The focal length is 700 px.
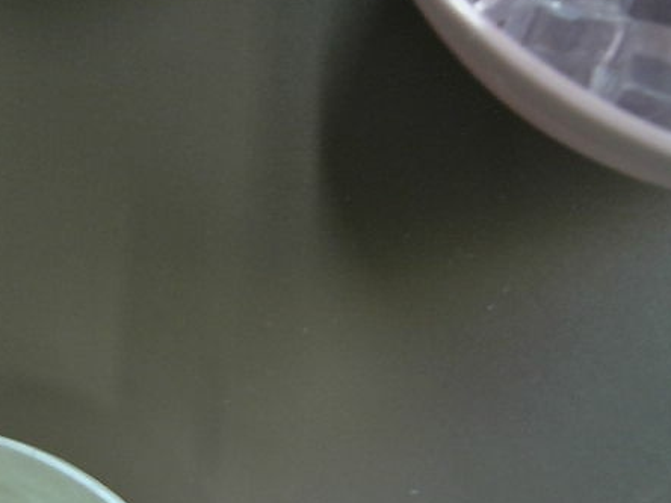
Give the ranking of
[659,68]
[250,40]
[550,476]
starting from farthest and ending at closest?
[250,40]
[550,476]
[659,68]

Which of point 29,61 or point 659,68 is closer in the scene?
point 659,68

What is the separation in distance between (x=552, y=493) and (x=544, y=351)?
0.130ft

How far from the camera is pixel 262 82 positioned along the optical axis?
8.72 inches

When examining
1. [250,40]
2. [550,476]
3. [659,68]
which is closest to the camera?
[659,68]

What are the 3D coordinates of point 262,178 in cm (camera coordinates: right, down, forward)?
(-2.3, -2.3, 21.8)

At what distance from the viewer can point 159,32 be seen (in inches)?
8.93

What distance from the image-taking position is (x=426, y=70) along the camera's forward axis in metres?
0.217

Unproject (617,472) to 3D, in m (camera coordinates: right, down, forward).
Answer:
(0.078, 0.061, 0.200)

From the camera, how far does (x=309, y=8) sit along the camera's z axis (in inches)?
8.77

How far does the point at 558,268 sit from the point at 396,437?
68mm

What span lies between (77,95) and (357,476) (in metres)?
0.151

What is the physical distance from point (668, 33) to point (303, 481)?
0.151m

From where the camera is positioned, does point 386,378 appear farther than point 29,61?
No

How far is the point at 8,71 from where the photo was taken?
0.230 metres

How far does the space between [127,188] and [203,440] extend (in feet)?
0.274

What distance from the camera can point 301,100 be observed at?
0.220m

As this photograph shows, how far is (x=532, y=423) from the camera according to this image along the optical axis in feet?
0.666

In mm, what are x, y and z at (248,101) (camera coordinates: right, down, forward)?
(-28, -47, 221)

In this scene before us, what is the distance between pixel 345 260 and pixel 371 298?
14 millimetres

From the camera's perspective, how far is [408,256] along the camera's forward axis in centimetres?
21.1

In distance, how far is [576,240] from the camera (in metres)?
0.208
